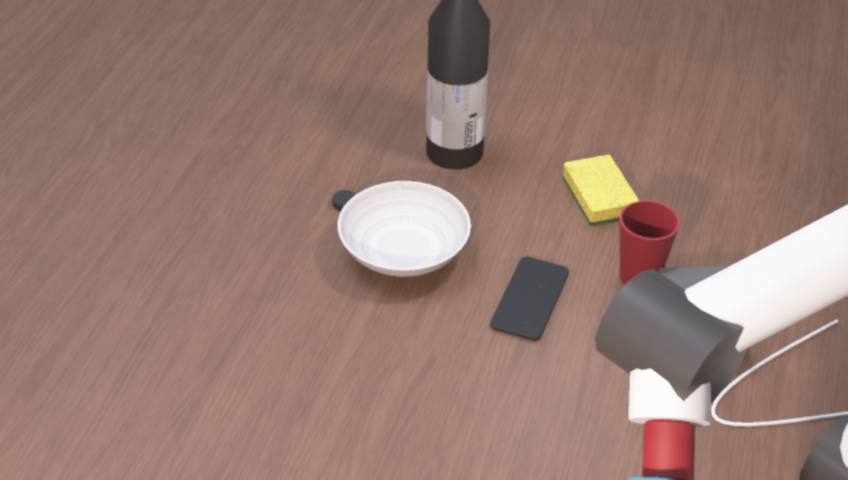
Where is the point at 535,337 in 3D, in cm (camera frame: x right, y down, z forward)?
(14.5, 12.7, 167.7)

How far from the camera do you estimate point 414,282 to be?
176.0cm

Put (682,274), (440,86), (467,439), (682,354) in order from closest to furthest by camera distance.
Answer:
(682,354) → (467,439) → (682,274) → (440,86)

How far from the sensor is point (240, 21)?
222.9 centimetres

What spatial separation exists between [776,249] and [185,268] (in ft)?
3.01

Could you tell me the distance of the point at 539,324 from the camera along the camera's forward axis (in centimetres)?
169.2

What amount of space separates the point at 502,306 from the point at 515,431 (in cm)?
20.5

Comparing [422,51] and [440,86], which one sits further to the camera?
[422,51]

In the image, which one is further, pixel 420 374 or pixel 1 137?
pixel 1 137

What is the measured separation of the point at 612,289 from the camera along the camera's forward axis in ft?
5.75

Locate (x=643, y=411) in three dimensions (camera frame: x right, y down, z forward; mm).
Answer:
(187, 146, 1093)

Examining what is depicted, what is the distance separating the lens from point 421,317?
171.1 cm

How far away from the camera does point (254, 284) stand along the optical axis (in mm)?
1753

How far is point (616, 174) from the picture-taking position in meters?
1.89

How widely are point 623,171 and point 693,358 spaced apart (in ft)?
2.94

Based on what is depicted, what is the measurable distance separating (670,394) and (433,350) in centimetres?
61.5

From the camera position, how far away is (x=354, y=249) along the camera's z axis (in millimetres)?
1777
